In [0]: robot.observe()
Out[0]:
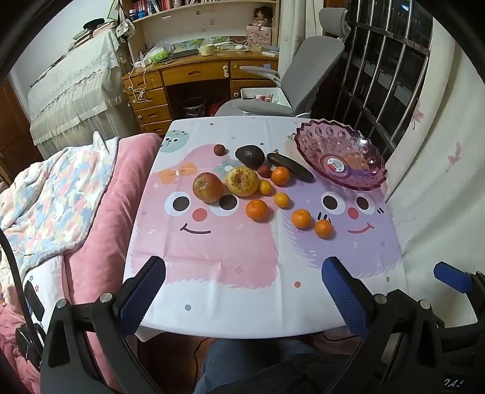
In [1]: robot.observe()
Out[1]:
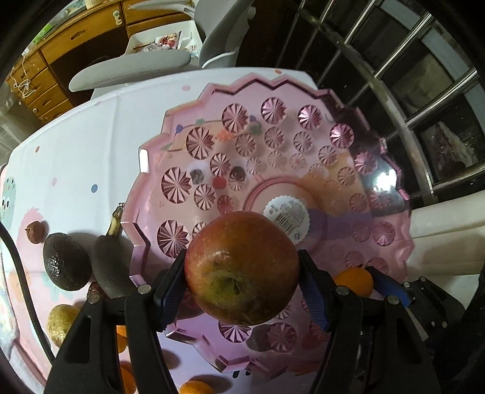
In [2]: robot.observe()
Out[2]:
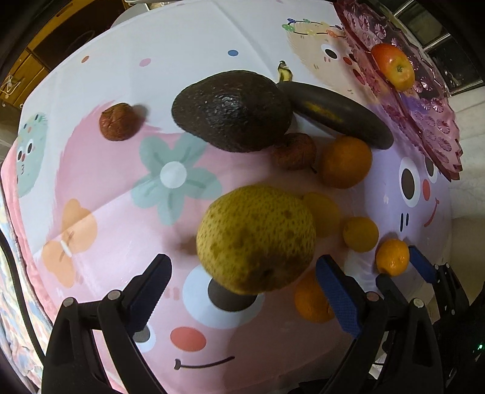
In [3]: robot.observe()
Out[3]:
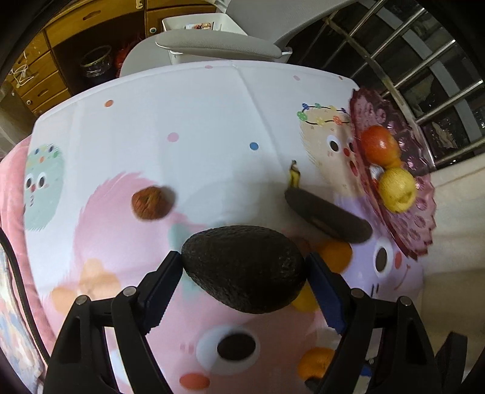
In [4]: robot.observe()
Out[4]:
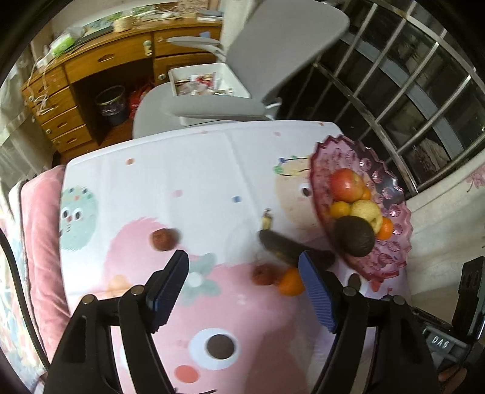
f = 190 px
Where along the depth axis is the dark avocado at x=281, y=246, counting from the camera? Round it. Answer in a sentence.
From the viewpoint of this photo, the dark avocado at x=281, y=246 is 9 inches away.

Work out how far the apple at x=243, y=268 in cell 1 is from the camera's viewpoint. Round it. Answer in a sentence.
The camera sees the apple at x=243, y=268 in cell 1 at a depth of 3 inches.

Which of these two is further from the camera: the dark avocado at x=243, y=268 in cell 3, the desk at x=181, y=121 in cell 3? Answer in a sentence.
Depth comparison of the dark avocado at x=243, y=268 in cell 3 and the desk at x=181, y=121 in cell 3: the farther is the desk.

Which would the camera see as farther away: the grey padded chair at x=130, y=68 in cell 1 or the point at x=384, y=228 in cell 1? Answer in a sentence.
Between the grey padded chair at x=130, y=68 in cell 1 and the point at x=384, y=228 in cell 1, the one lying at greater depth is the grey padded chair at x=130, y=68 in cell 1.

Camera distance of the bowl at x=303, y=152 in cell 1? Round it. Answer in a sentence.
The image puts the bowl at x=303, y=152 in cell 1 at a depth of 8 inches.

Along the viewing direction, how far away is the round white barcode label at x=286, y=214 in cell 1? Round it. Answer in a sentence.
The distance from the camera to the round white barcode label at x=286, y=214 in cell 1 is 8 inches.

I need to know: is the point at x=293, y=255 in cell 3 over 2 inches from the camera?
Yes

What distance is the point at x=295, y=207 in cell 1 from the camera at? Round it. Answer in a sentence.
Seen from the camera, the point at x=295, y=207 in cell 1 lies at a depth of 8 inches.

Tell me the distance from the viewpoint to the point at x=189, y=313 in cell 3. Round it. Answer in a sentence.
The z-distance from the camera to the point at x=189, y=313 in cell 3 is 6 inches.

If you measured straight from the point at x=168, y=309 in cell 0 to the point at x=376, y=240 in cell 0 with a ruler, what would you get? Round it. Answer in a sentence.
The point at x=168, y=309 in cell 0 and the point at x=376, y=240 in cell 0 sit about 19 inches from each other.

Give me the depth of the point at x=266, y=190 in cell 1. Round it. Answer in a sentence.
The point at x=266, y=190 in cell 1 sits 8 inches from the camera.

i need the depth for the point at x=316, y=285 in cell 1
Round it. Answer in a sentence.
In camera coordinates, the point at x=316, y=285 in cell 1 has a depth of 3 inches.

